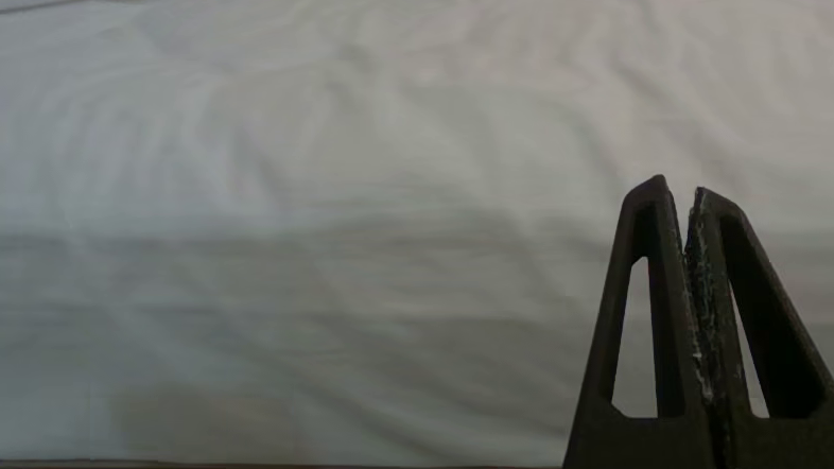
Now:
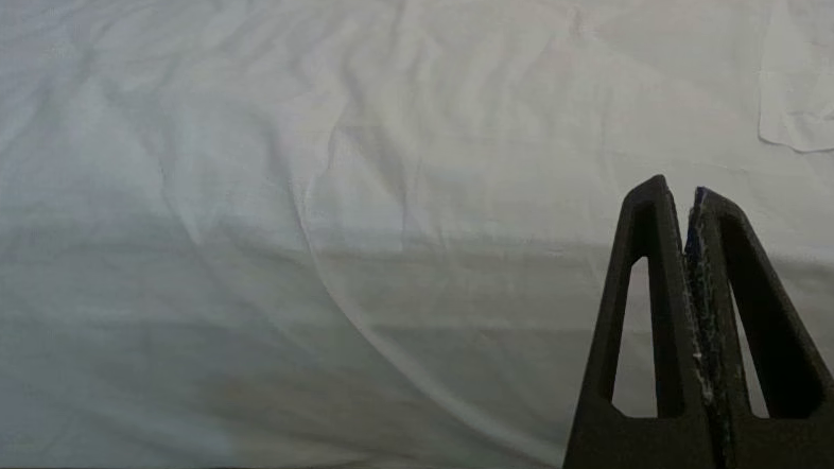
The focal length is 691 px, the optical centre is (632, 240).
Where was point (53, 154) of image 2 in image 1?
[367, 148]
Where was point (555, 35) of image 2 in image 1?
[816, 31]
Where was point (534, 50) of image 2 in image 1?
[804, 45]
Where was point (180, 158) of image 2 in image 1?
[498, 152]
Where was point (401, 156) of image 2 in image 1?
[724, 150]
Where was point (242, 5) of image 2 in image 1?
[472, 1]
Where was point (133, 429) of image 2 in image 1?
[403, 428]
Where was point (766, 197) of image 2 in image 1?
out of view
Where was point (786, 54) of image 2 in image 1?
out of view
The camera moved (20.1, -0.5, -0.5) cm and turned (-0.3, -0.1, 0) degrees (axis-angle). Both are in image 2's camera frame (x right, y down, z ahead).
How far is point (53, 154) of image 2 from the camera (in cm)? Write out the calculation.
Same point in image 1: (367, 148)
Lens distortion: small
Corrected for the turn = (367, 148) rotated by (0.3, 0.1, 0) degrees = (368, 144)
Disparity in x = 368 - 53 = 315 px
Pixels from centre = 368 - 632 = -264 px
Depth = (focal length * move right - pixels from centre * move ahead) / disparity = (691 * 20.1 - (-264) * (-0.5)) / 315 = (13889.1 - 132) / 315 = 13757.1 / 315 = 43.7 cm
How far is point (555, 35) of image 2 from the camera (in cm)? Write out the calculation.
Same point in image 1: (816, 31)
Lens distortion: small
Corrected for the turn = (816, 31) rotated by (0.3, 0.1, 0) degrees = (818, 27)
Disparity in x = 818 - 555 = 263 px
Pixels from centre = 818 - 632 = 186 px
Depth = (focal length * move right - pixels from centre * move ahead) / disparity = (691 * 20.1 - 186 * (-0.5)) / 263 = (13889.1 - (-93)) / 263 = 13982.1 / 263 = 53.2 cm
